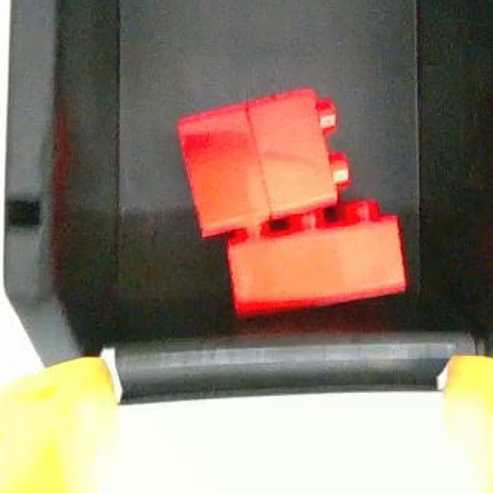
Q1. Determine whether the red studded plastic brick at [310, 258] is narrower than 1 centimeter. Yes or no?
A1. No

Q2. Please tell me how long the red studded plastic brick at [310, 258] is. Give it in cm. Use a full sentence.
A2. From one end to the other, the red studded plastic brick at [310, 258] is roughly 4.7 centimeters.

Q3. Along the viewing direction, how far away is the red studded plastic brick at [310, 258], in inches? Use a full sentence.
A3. Seen from the camera, the red studded plastic brick at [310, 258] lies at a depth of 6.5 inches.

